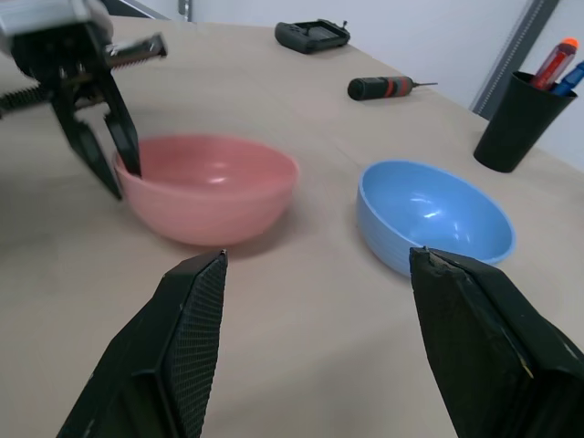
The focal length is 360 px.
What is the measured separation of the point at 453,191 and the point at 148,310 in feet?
1.081

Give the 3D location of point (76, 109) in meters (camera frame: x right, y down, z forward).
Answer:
(-0.148, -0.076, 0.251)

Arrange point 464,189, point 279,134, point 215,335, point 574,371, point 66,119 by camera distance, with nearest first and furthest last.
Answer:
point 574,371 → point 215,335 → point 66,119 → point 464,189 → point 279,134

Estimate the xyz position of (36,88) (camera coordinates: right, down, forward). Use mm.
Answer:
(-167, -86, 238)

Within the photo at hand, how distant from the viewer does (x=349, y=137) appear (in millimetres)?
489

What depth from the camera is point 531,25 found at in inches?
30.54

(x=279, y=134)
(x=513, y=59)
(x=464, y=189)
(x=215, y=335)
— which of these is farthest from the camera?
(x=513, y=59)

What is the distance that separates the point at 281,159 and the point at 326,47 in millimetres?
611

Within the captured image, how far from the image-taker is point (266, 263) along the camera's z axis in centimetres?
27.9

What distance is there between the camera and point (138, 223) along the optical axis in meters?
0.279

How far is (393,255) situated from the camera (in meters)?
0.268

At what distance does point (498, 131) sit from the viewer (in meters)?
0.491

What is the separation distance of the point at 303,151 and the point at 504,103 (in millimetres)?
284

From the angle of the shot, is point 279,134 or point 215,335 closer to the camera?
point 215,335

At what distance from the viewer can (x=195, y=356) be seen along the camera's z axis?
0.234ft

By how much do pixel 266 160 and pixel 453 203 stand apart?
18.0cm

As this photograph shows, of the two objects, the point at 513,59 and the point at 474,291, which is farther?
the point at 513,59

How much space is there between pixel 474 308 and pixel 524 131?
19.94 inches

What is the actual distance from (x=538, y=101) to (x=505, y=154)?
7.8 centimetres

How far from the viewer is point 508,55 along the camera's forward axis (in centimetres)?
82.0

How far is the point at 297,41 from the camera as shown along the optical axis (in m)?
0.746

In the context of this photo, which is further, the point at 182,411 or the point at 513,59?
the point at 513,59

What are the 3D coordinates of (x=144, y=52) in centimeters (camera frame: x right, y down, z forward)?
(-10.3, -12.1, 26.0)
